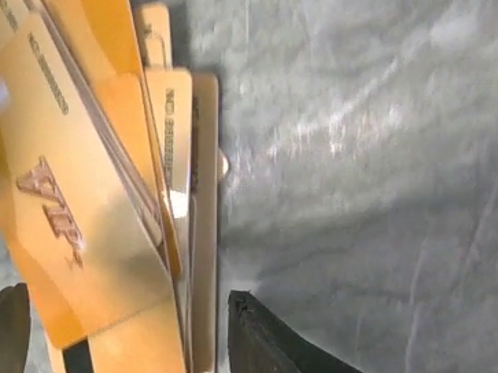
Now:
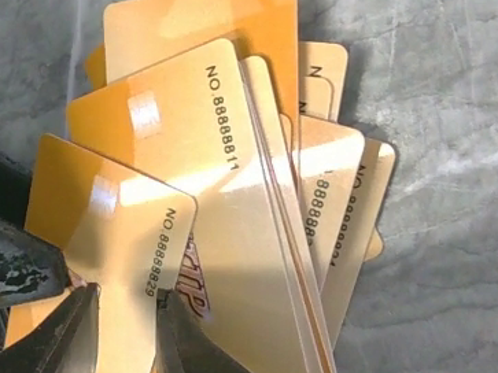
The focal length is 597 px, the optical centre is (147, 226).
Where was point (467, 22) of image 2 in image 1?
[302, 0]
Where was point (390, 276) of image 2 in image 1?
[263, 230]
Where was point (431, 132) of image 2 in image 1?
[283, 99]
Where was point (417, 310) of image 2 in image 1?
[286, 259]
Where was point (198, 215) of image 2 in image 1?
moved
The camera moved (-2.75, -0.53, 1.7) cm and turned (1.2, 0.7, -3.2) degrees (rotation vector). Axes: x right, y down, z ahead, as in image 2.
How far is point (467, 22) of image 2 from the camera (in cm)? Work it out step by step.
Match in image 1: (302, 0)
Lens distortion: small
Corrected for the turn = (302, 0) rotated by (-1.2, -0.7, 3.2) degrees = (305, 24)
Disparity in x = 305 - 467 = -162 px
Pixels from centre = 305 - 147 = 158 px
Depth = (focal length * move right - pixels from centre * move ahead) / disparity = (597 * (-2.75) - 158 * 1.7) / (-162) = (-1641.75 - 268.6) / (-162) = -1910.35 / (-162) = 11.8 cm
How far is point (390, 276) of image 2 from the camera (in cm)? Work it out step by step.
Match in image 1: (263, 230)
Lens distortion: small
Corrected for the turn = (263, 230) rotated by (-1.2, -0.7, 3.2) degrees = (255, 249)
Disparity in x = 255 - 390 = -135 px
Pixels from centre = 255 - 147 = 108 px
Depth = (focal length * move right - pixels from centre * move ahead) / disparity = (597 * (-2.75) - 108 * 1.7) / (-135) = (-1641.75 - 183.6) / (-135) = -1825.35 / (-135) = 13.5 cm
